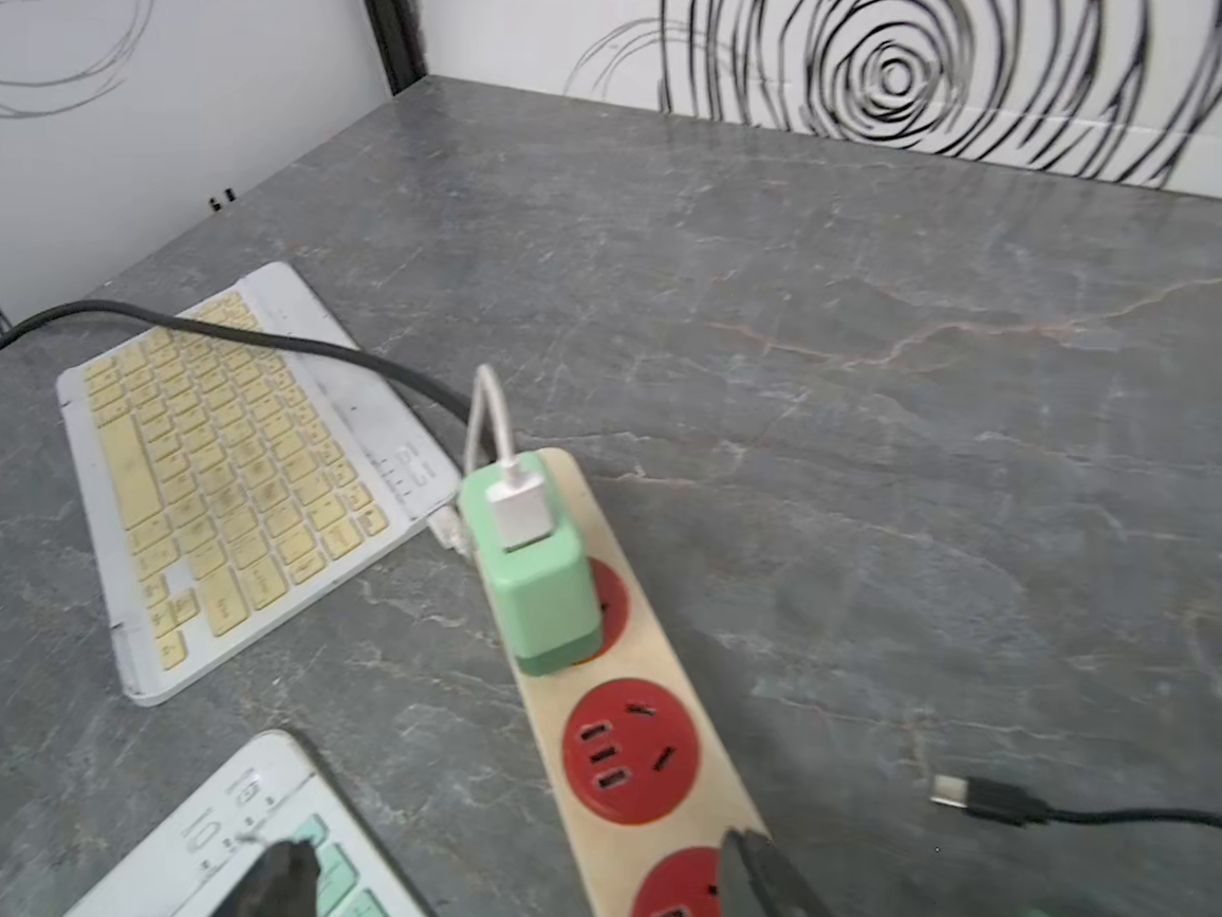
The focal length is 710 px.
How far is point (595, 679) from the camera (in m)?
0.206
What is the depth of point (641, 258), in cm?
38.7
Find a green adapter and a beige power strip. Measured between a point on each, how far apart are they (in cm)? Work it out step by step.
Green adapter: at (541, 584), depth: about 17.7 cm
Beige power strip: at (612, 747), depth: about 19.1 cm
Offset across the image: about 4.7 cm
Depth offset = 19.1 - 17.7 = 1.4 cm
Total distance = sqrt(offset across the image^2 + depth offset^2) = sqrt(4.7^2 + 1.4^2) = 4.9 cm
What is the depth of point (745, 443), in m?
0.289
